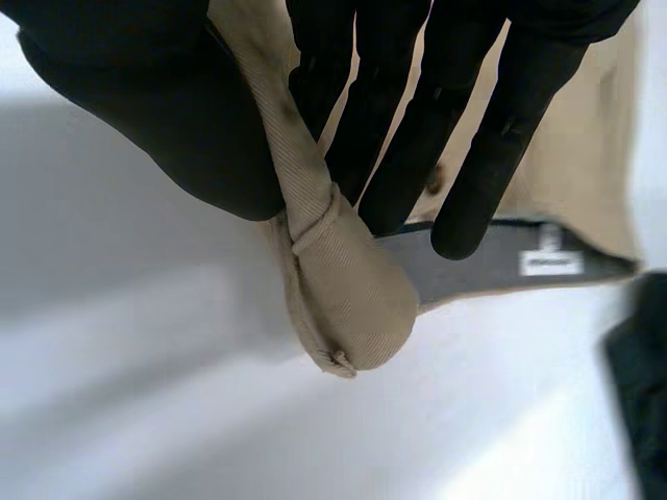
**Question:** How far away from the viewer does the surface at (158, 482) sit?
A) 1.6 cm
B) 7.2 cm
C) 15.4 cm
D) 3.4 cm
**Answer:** C

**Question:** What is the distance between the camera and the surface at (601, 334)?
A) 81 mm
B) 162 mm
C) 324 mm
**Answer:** C

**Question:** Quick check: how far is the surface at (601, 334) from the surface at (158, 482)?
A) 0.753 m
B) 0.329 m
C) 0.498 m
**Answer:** B

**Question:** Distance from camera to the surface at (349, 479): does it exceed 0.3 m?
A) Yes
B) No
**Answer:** B

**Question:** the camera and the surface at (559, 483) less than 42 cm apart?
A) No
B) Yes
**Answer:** B

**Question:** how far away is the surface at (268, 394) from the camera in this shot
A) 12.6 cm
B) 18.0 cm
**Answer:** B

